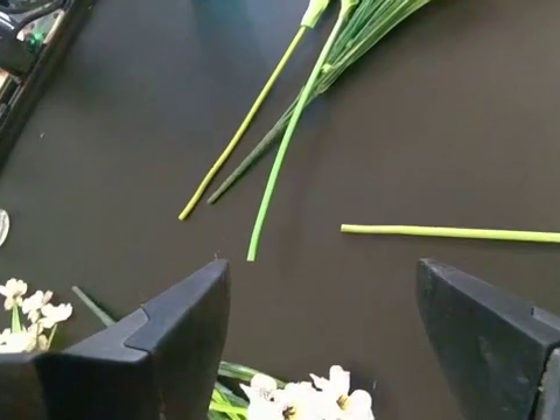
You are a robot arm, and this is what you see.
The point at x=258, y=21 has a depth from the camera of 33.9 centimetres.
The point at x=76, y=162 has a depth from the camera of 43.9 centimetres.
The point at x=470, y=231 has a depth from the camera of 20.4 centimetres.
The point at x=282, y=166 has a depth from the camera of 28.5 centimetres.
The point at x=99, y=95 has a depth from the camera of 45.0 centimetres.
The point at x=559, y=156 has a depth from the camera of 19.2 centimetres.
